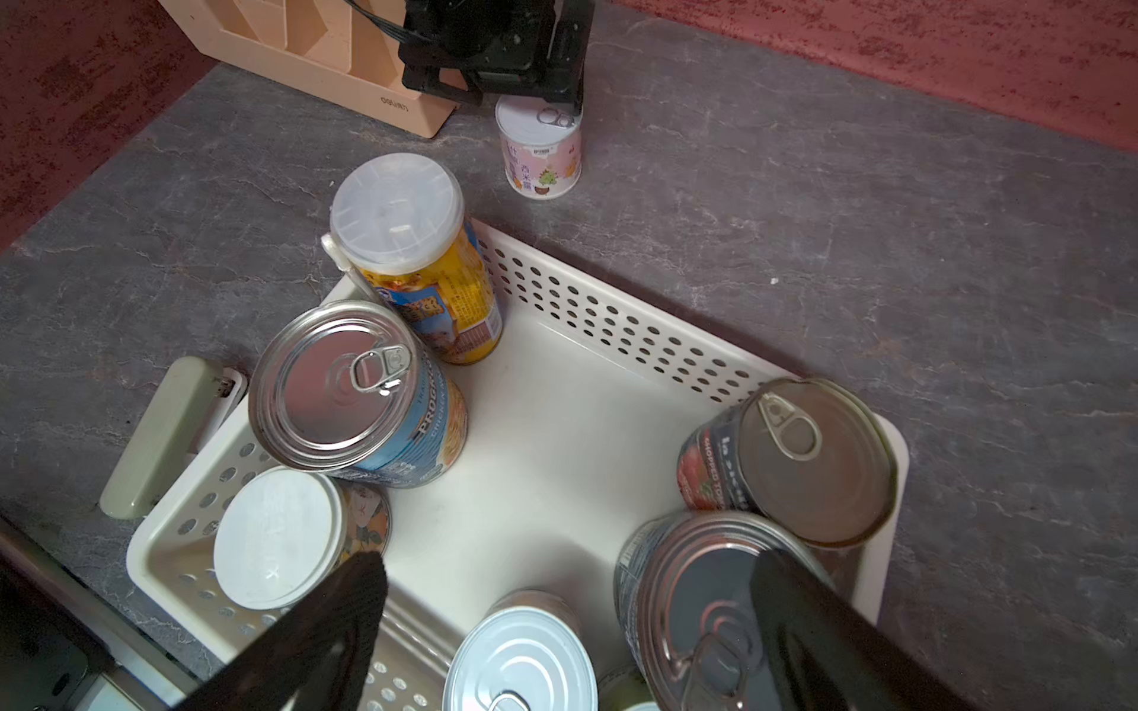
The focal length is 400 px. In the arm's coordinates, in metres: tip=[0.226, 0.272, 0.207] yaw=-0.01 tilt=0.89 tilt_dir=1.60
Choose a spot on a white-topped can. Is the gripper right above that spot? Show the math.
White-topped can: pixel (523, 665)
Spot straight below the gripper: (577, 554)
Offset right in the image ≈ -0.026 m
Offset up in the image ≈ -0.044 m
Image right, in the arm's axes = (cos(yaw), sin(yaw)) = (cos(-0.01), sin(-0.01)) = (1.000, -0.010)
Image up, in the arm's axes = (-sin(yaw), cos(yaw)) = (0.010, 1.000)
Move = offset right × image right + offset up × image up = -0.026 × (1.000, -0.010) + (-0.044) × (0.010, 1.000) = (-0.026, -0.044) m
New position = tip + move = (0.226, 0.272) + (-0.026, -0.044) = (0.200, 0.228) m
Length of the move = √((-0.026)² + (-0.044)²) = 0.051 m
Lined up (within 0.02 m)? 0.051 ≥ 0.02, so no
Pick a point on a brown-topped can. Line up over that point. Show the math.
Brown-topped can: pixel (792, 457)
Spot straight below the gripper: (577, 554)
Offset right in the image ≈ 0.104 m
Offset up in the image ≈ 0.043 m
Image right, in the arm's axes = (cos(yaw), sin(yaw)) = (cos(-0.01), sin(-0.01)) = (1.000, -0.010)
Image up, in the arm's axes = (-sin(yaw), cos(yaw)) = (0.010, 1.000)
Move = offset right × image right + offset up × image up = 0.104 × (1.000, -0.010) + 0.043 × (0.010, 1.000) = (0.104, 0.042) m
New position = tip + move = (0.226, 0.272) + (0.104, 0.042) = (0.330, 0.314) m
Length of the move = √(0.104² + 0.042²) = 0.112 m
Lined up before moving (within 0.02 m)? 0.112 ≥ 0.02, so no
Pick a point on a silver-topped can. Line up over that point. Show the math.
Silver-topped can: pixel (357, 408)
Spot straight below the gripper: (577, 554)
Offset right in the image ≈ -0.110 m
Offset up in the image ≈ 0.064 m
Image right, in the arm's axes = (cos(yaw), sin(yaw)) = (cos(-0.01), sin(-0.01)) = (1.000, -0.010)
Image up, in the arm's axes = (-sin(yaw), cos(yaw)) = (0.010, 1.000)
Move = offset right × image right + offset up × image up = -0.110 × (1.000, -0.010) + 0.064 × (0.010, 1.000) = (-0.109, 0.065) m
New position = tip + move = (0.226, 0.272) + (-0.109, 0.065) = (0.117, 0.337) m
Length of the move = √((-0.109)² + 0.065²) = 0.127 m
Lined up before moving (within 0.02 m)? 0.127 ≥ 0.02, so no
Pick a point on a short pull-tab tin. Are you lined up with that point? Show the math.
Short pull-tab tin: pixel (788, 420)
Spot straight below the gripper: (577, 554)
Offset right in the image ≈ 0.104 m
Offset up in the image ≈ 0.059 m
Image right, in the arm's axes = (cos(yaw), sin(yaw)) = (cos(-0.01), sin(-0.01)) = (1.000, -0.010)
Image up, in the arm's axes = (-sin(yaw), cos(yaw)) = (0.010, 1.000)
Move = offset right × image right + offset up × image up = 0.104 × (1.000, -0.010) + 0.059 × (0.010, 1.000) = (0.105, 0.058) m
New position = tip + move = (0.226, 0.272) + (0.105, 0.058) = (0.331, 0.330) m
Length of the move = √(0.105² + 0.058²) = 0.120 m
Lined up (within 0.02 m)? 0.120 ≥ 0.02, so no
